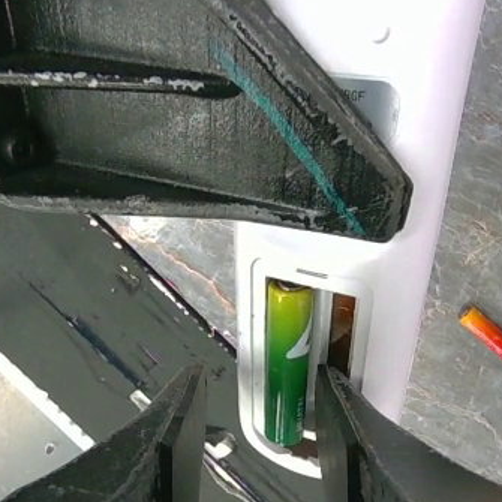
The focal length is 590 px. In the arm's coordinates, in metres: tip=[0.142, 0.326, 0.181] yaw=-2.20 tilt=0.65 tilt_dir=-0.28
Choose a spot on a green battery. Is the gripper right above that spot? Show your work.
Green battery: pixel (288, 301)
Going straight down, the gripper lands at: (258, 375)
Gap right in the picture ~ 0.009 m
Gap up in the picture ~ 0.023 m
Picture right, in the arm's axes = (cos(yaw), sin(yaw)) = (cos(-2.20), sin(-2.20)) = (-0.589, -0.808)
Picture up, in the arm's axes = (-sin(yaw), cos(yaw)) = (0.808, -0.589)
Move = gap right * picture right + gap up * picture up = 0.009 * (-0.589, -0.808) + 0.023 * (0.808, -0.589) = (0.013, -0.021) m
Goal = tip + move = (0.142, 0.326) + (0.013, -0.021) = (0.155, 0.305) m
Length of the move = sqrt(0.013**2 + (-0.021)**2) = 0.025 m
Lined up (within 0.02 m)? 0.025 >= 0.02, so no
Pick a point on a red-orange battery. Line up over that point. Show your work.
Red-orange battery: pixel (474, 321)
Going straight down, the gripper lands at: (258, 375)
Gap right in the picture ~ 0.068 m
Gap up in the picture ~ -0.031 m (measured in the arm's xy plane; from this camera angle, the point appears above the landing spot)
Picture right, in the arm's axes = (cos(yaw), sin(yaw)) = (cos(-2.20), sin(-2.20)) = (-0.589, -0.808)
Picture up, in the arm's axes = (-sin(yaw), cos(yaw)) = (0.808, -0.589)
Move = gap right * picture right + gap up * picture up = 0.068 * (-0.589, -0.808) + (-0.031) * (0.808, -0.589) = (-0.065, -0.037) m
Goal = tip + move = (0.142, 0.326) + (-0.065, -0.037) = (0.077, 0.289) m
Length of the move = sqrt((-0.065)**2 + (-0.037)**2) = 0.075 m
Lined up before the move (within 0.02 m)? 0.075 >= 0.02, so no
